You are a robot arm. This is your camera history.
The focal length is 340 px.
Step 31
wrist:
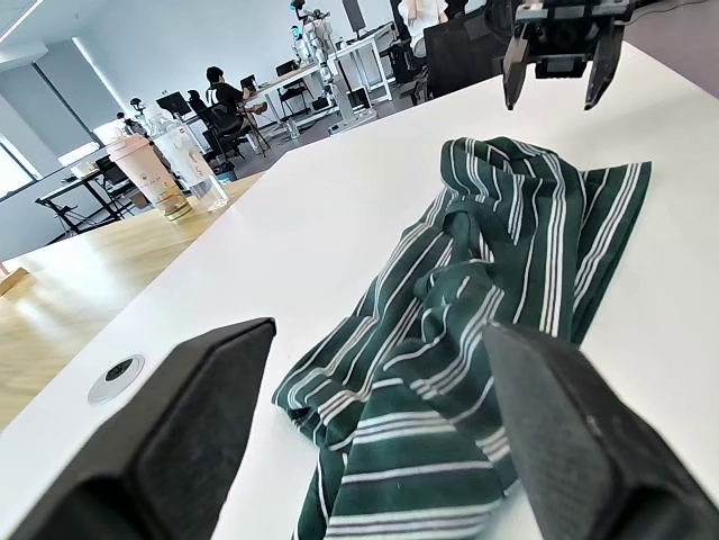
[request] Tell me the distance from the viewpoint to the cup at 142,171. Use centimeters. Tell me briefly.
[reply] 69.0 cm from the camera.
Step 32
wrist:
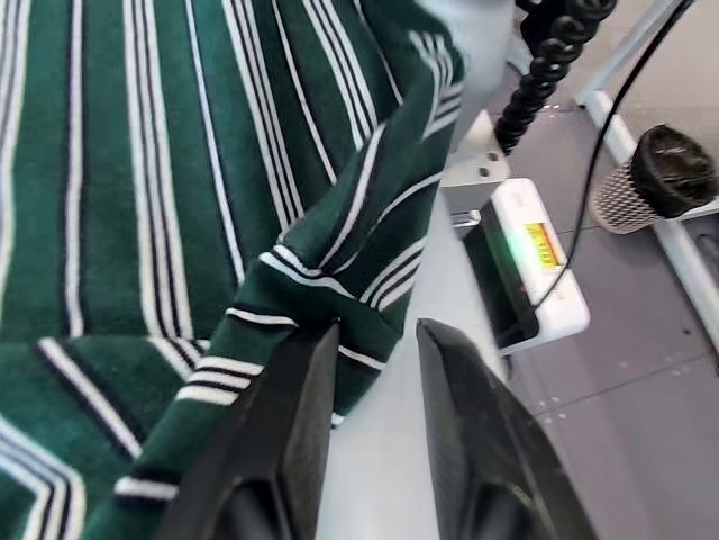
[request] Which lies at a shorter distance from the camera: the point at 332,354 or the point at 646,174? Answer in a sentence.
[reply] It's the point at 332,354.
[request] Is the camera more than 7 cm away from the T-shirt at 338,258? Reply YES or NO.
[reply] YES
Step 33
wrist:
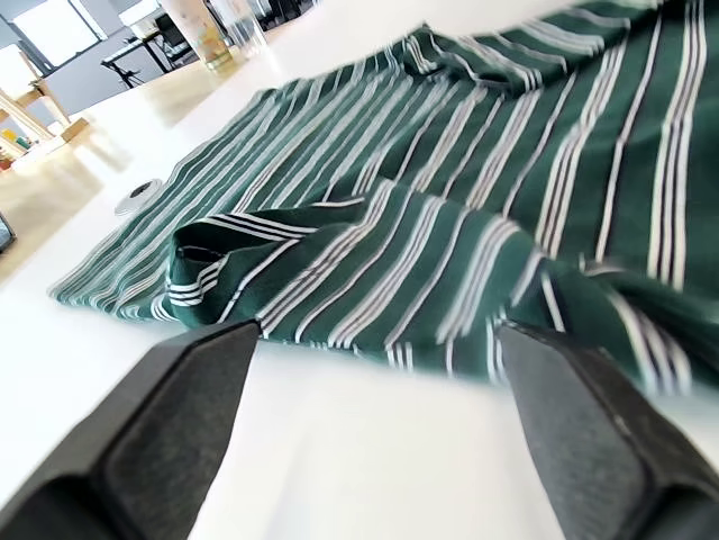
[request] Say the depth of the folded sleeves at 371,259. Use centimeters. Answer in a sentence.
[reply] It's roughly 16.9 cm from the lens.
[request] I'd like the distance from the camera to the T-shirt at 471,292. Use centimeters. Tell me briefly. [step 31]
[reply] About 21.2 cm from the camera.
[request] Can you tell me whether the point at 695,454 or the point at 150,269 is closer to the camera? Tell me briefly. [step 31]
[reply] The point at 695,454, by the look of it.
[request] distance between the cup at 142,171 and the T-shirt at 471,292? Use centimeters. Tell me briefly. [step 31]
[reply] Just about 75.0 cm.
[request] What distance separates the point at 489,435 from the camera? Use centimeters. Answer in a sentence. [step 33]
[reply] The depth is 11.0 cm.
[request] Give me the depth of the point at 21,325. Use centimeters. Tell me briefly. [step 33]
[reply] 28.4 cm, roughly.
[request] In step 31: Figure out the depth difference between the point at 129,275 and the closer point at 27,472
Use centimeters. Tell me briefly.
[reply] Approximately 29.9 cm.
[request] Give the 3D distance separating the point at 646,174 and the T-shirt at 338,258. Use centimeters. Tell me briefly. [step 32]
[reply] Close to 97.4 cm.
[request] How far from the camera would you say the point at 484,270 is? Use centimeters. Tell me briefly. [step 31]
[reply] Around 23.0 cm.
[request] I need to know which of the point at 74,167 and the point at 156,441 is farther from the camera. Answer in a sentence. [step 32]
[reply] The point at 74,167 is deeper.
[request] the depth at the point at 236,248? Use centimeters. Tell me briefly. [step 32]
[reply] Roughly 10.3 cm.
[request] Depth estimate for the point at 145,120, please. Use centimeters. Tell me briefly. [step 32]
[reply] 11.3 cm from the camera.
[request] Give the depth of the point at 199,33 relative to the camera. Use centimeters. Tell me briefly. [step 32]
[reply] Roughly 13.0 cm from the viewpoint.
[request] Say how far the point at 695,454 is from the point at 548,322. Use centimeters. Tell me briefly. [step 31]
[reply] roughly 8.2 cm
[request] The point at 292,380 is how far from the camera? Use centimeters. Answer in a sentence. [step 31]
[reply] It's 22.8 cm away.
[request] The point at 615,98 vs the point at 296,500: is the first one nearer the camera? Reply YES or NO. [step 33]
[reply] NO
